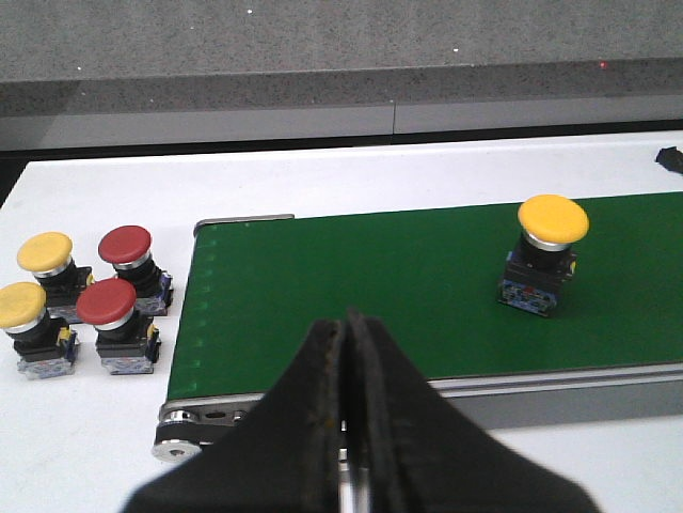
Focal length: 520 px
[request] If a scanner moves across this frame left to right, which of the red button at <124, 245> or the yellow button at <549, 216> gets scanned earlier?
[reply] The red button
[request] If an object at the centre and the red button at <124, 245> were listed from right to left, would the red button at <124, 245> be listed after or before the centre object?
[reply] After
